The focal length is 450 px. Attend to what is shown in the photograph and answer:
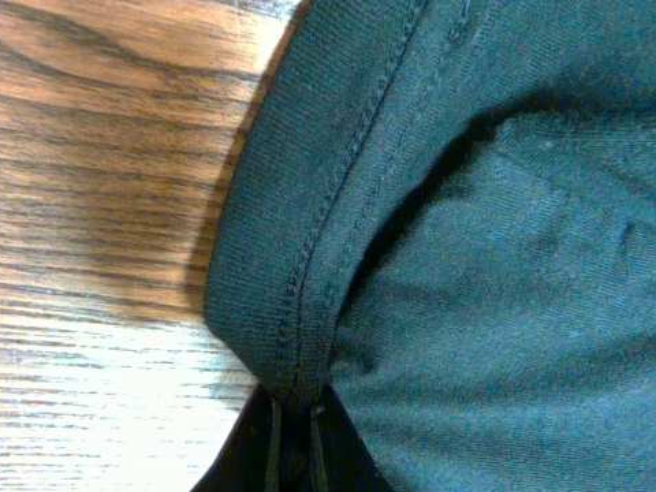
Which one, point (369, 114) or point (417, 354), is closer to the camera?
point (369, 114)

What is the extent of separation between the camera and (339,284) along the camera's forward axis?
0.331 ft

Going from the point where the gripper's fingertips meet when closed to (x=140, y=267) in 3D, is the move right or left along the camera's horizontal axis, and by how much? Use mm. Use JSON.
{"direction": "left", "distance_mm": 33}

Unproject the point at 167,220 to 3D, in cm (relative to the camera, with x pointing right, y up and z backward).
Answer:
(-3.3, 0.5, -9.0)

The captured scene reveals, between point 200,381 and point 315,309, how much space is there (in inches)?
1.33

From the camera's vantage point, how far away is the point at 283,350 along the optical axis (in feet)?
0.328

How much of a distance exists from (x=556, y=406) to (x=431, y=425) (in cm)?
3.9

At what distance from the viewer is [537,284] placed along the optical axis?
4.57 inches

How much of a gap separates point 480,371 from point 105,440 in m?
0.097

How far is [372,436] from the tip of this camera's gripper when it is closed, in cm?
3.4

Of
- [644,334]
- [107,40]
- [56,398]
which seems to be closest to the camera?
[107,40]

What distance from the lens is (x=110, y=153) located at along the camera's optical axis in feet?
0.272

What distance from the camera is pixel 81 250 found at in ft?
0.290

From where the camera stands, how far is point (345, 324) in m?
0.106

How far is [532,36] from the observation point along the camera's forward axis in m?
0.097

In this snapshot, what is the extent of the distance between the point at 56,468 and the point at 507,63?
0.144 m

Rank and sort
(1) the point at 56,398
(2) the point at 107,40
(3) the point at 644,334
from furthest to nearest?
(3) the point at 644,334
(1) the point at 56,398
(2) the point at 107,40

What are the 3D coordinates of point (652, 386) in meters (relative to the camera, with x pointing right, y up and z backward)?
(0.095, -0.041, -0.136)

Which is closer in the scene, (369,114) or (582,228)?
(369,114)

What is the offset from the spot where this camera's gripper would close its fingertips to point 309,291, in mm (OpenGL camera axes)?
(3, 24, -4)

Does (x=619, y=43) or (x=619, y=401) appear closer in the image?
(x=619, y=43)

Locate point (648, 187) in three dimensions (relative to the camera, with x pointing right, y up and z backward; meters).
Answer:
(0.077, 0.014, -0.111)

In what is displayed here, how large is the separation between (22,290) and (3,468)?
0.050 m

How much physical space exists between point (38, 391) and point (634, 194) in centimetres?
14.9

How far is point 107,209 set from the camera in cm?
8.6

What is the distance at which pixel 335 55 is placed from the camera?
8.6cm

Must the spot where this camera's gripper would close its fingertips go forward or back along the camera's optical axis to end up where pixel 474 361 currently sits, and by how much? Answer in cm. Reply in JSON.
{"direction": "forward", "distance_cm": 2.3}
